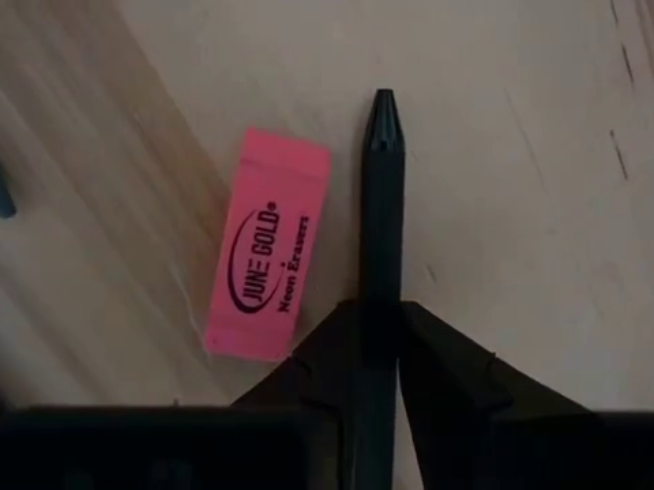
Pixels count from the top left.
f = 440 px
In the horizontal range covered by the black pen at pixel (380, 178) and the pink eraser at pixel (269, 245), is the pink eraser at pixel (269, 245) at the left or right end? Left
If I want a cropped picture showing the black pen at pixel (380, 178) without the pink eraser at pixel (269, 245), should I cut from the right or left side? Left
